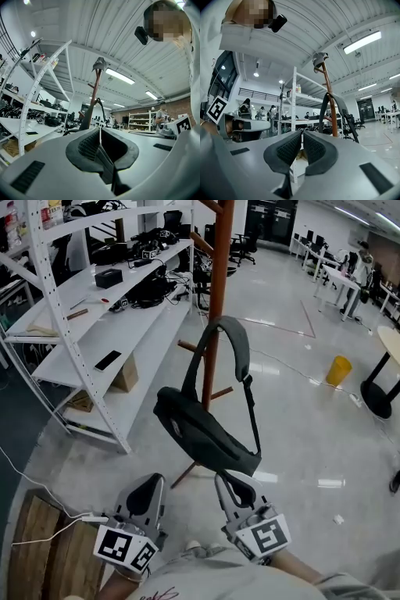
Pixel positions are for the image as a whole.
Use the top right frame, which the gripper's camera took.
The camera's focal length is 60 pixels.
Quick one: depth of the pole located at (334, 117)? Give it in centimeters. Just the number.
33.9

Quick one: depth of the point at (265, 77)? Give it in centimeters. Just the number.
464.1

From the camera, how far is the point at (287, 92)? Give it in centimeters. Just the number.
124.8

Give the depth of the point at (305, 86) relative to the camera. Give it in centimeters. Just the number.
149.1

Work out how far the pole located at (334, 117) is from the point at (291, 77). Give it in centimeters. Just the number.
108.4

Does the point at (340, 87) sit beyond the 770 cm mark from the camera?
nope

